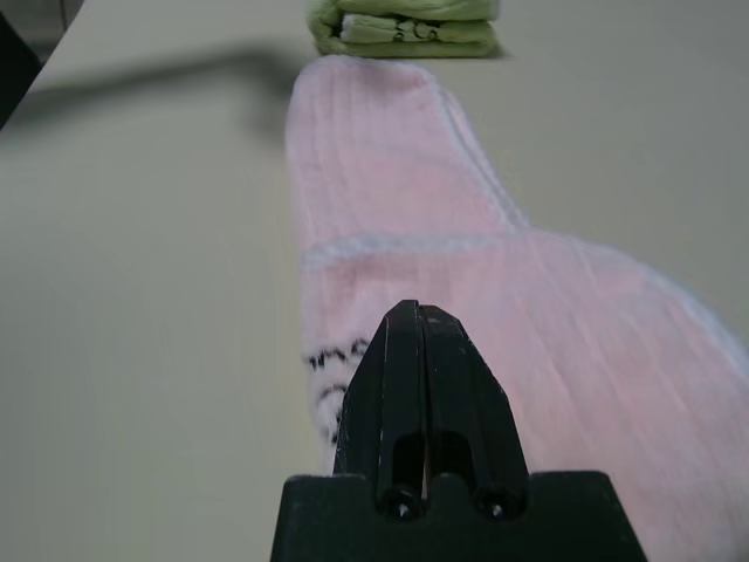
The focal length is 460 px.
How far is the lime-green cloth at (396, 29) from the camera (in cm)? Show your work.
True size: about 16.6 cm
Endpoints: (310, 29), (492, 29)
Size in the image = 492 - 310 = 182 px
Distance from the camera = focal length * true size / size in the image = 460 * 16.6 / 182 = 42.0 cm
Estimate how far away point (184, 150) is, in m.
0.308
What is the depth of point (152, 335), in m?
0.201
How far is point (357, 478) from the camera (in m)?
0.065
